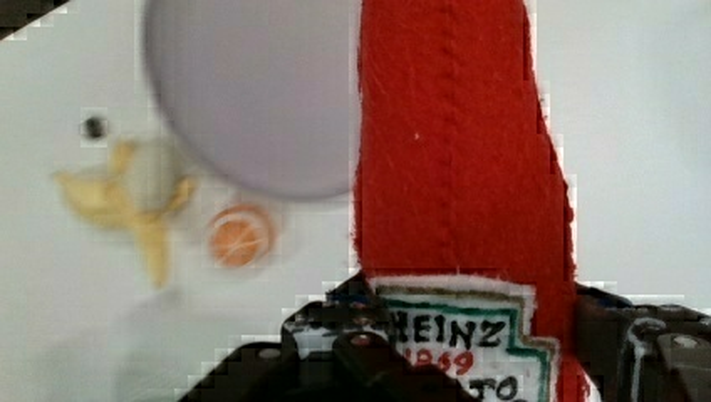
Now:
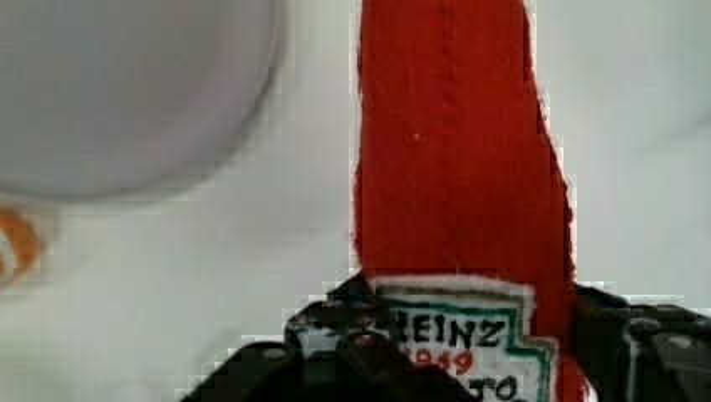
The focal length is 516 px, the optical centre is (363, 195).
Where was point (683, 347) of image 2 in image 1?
on the gripper
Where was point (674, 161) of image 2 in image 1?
hidden
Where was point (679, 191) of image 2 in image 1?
hidden
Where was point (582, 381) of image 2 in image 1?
moved
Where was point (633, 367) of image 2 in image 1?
on the gripper
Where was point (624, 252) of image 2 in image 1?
hidden
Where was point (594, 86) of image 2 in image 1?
hidden
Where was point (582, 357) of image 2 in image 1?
on the gripper
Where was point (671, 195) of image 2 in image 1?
hidden
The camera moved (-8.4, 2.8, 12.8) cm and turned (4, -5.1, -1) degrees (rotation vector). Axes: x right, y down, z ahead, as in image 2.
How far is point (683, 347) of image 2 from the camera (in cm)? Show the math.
Same point in image 1: it moves with the camera, so can't triangulate
Estimated depth ≈ 10.7 cm
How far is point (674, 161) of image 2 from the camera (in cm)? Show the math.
Same point in image 1: hidden, so can't triangulate
Estimated depth ≈ 31.2 cm
